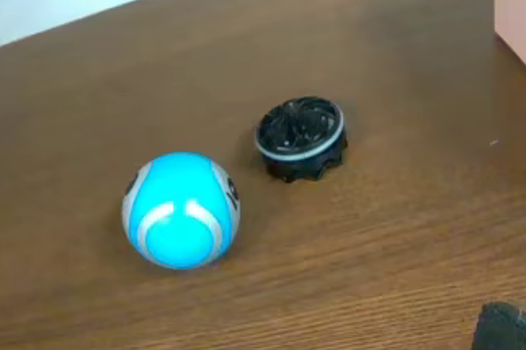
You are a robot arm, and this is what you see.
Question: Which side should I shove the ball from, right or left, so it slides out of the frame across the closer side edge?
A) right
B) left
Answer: A

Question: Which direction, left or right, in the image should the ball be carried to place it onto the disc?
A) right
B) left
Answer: A

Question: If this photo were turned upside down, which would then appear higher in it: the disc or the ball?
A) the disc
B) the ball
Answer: B

